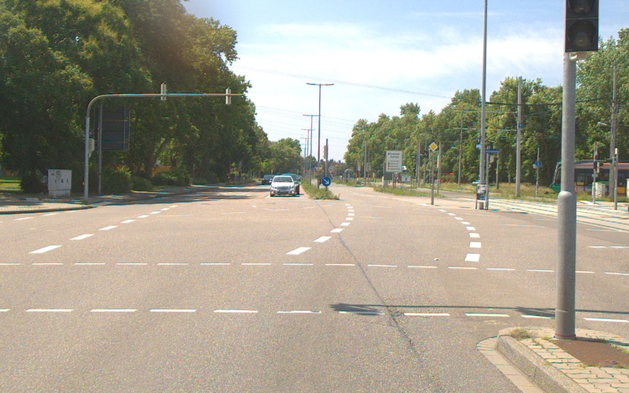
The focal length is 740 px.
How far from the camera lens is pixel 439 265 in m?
12.9

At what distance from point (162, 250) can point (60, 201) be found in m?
24.6

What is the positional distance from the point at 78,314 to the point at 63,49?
3544 centimetres

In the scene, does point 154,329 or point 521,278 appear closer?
point 154,329

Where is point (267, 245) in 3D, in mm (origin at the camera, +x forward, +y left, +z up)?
(15890, 1015, -1004)

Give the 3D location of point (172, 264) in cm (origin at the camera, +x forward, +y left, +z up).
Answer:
(1242, 237, -107)

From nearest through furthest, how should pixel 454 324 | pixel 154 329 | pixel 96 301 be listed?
1. pixel 154 329
2. pixel 454 324
3. pixel 96 301

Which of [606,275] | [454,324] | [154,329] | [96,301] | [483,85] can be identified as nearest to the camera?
[154,329]

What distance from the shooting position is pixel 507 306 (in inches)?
350

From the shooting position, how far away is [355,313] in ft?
27.2

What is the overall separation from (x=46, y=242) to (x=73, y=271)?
5.50 meters

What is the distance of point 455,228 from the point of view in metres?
22.5

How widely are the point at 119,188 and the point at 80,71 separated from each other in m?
11.1

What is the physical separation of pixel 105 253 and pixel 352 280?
5603mm

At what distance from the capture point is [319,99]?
61.2 metres

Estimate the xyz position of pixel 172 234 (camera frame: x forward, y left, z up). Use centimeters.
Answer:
(1873, 358, -91)

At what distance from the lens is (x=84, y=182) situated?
4596 cm

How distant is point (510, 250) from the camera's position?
15.9 m

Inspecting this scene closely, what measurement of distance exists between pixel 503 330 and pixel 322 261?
5.78m

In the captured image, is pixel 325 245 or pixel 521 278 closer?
pixel 521 278

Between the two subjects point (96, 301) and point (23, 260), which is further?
point (23, 260)

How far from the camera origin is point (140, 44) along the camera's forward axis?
47805mm

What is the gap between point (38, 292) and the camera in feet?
30.9
